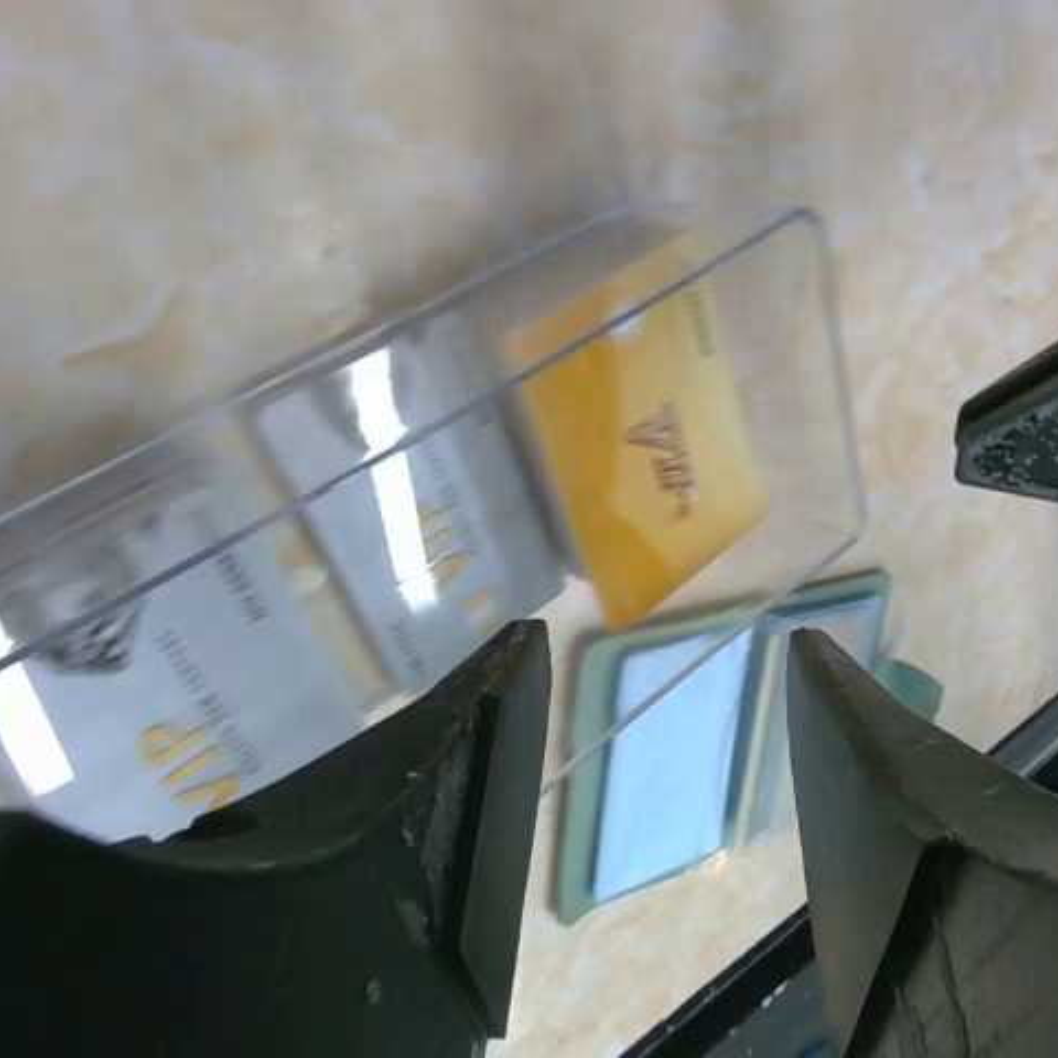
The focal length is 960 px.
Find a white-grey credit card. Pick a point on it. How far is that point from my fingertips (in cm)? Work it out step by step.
Where the fingertips would meet: at (661, 653), depth: about 14.9 cm
White-grey credit card: at (428, 527), depth: about 24.6 cm
Ahead = object depth - fingertip depth = 24.6 - 14.9 = 9.7 cm
Right of the fingertips: about -6.0 cm
Down from the fingertips: about -2.0 cm
Straight-line distance = sqrt(ahead^2 + right^2 + down^2) = sqrt(9.7^2 + (-6.0)^2 + (-2.0)^2) = 11.6 cm
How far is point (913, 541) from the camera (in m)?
0.404
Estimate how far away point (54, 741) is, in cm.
16.9
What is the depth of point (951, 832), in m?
0.073
